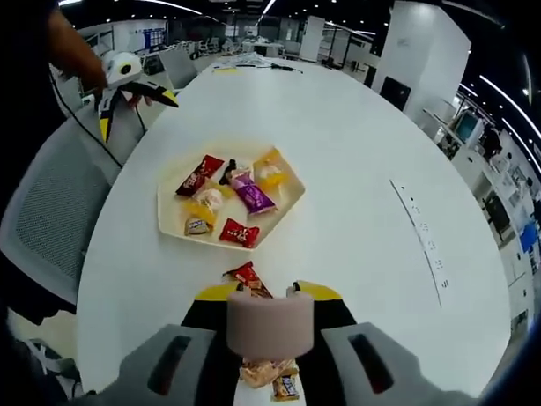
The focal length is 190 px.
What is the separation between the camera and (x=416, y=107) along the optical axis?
5.934 feet

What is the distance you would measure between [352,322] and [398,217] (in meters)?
0.31

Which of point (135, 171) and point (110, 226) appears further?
point (135, 171)

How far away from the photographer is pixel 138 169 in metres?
0.29

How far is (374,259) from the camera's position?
23.4 cm

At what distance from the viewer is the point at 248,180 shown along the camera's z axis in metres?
0.26

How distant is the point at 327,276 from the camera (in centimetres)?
21.3

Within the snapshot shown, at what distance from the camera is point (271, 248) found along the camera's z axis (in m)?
0.23

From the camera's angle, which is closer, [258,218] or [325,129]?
[258,218]

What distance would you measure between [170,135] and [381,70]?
3.47m

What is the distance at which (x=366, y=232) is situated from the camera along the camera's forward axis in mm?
263

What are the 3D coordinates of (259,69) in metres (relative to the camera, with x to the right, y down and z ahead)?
(-0.065, -0.804, 0.905)

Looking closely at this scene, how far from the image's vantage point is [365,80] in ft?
8.69

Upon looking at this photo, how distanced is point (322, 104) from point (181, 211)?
0.60 meters

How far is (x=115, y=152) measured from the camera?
0.965 feet

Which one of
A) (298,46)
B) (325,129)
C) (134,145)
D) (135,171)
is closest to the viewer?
(135,171)

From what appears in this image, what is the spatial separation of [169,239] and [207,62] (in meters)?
5.89

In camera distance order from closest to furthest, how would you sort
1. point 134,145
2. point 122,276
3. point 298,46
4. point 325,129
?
1. point 122,276
2. point 134,145
3. point 325,129
4. point 298,46

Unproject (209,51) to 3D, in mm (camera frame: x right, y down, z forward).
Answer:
(-2166, -5385, 4698)

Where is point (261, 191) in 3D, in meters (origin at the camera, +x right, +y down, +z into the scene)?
(-0.013, -0.016, 0.256)

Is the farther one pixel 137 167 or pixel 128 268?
pixel 137 167

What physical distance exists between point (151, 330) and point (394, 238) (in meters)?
0.38

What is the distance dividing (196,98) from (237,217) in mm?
508
